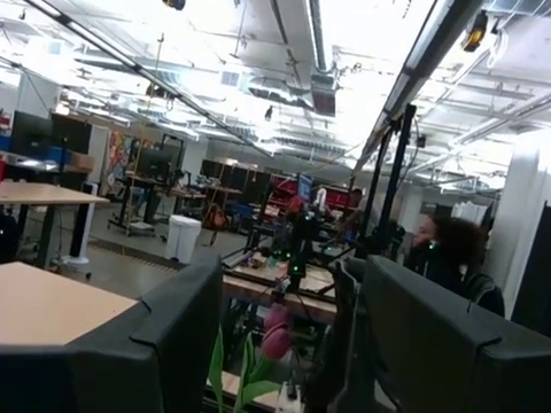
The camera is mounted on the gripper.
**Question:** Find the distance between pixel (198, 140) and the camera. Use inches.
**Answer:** 232.8in from the camera.

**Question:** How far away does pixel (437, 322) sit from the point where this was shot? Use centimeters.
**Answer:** It's roughly 7.0cm from the lens.

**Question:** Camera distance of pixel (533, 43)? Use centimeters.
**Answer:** 320.7cm from the camera.

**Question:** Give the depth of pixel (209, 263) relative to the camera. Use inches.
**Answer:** 3.8in.

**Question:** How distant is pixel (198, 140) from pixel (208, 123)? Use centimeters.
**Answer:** I get 31.9cm.

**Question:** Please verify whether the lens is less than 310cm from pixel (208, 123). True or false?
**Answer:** False

